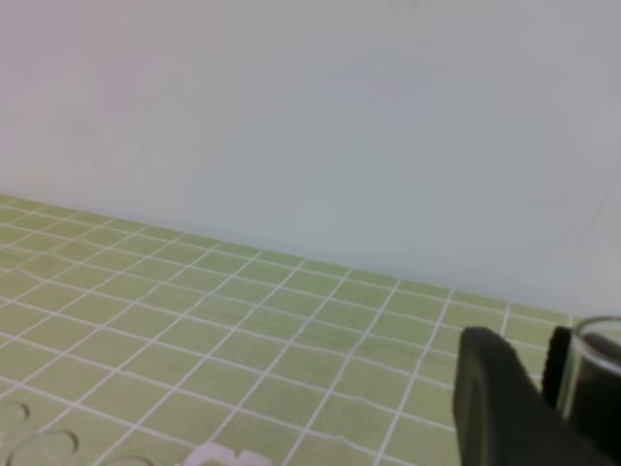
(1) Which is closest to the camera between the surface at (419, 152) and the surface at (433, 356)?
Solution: The surface at (433, 356)
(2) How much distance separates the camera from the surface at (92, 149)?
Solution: 635mm
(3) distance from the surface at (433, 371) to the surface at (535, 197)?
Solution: 168mm
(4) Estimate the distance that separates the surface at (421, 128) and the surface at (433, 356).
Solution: 185mm
